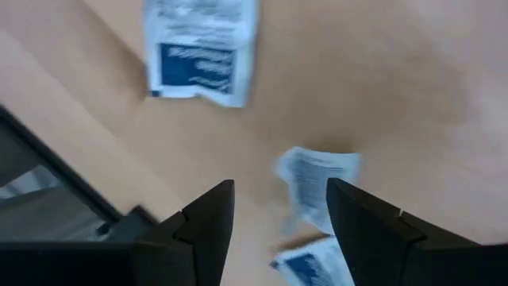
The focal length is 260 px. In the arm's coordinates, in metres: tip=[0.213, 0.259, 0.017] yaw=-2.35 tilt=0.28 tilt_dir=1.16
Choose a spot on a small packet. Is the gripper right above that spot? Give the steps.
Small packet: pixel (317, 182)
Going straight down, the gripper lands at: (286, 166)
Offset right in the picture: about 0.016 m
Offset up in the picture: about -0.006 m
Picture right, in the arm's axes = (cos(yaw), sin(yaw)) = (cos(-2.35), sin(-2.35)) = (-0.703, -0.711)
Picture up, in the arm's axes = (-sin(yaw), cos(yaw)) = (0.711, -0.703)
Move = offset right * picture right + offset up * picture up = 0.016 * (-0.703, -0.711) + (-0.006) * (0.711, -0.703) = (-0.016, -0.007) m
Goal = tip + move = (0.213, 0.259) + (-0.016, -0.007) = (0.197, 0.252) m
Distance to move = sqrt((-0.016)^2 + (-0.007)^2) = 0.017 m
Lined up (within 0.02 m)? 0.017 < 0.02, so yes
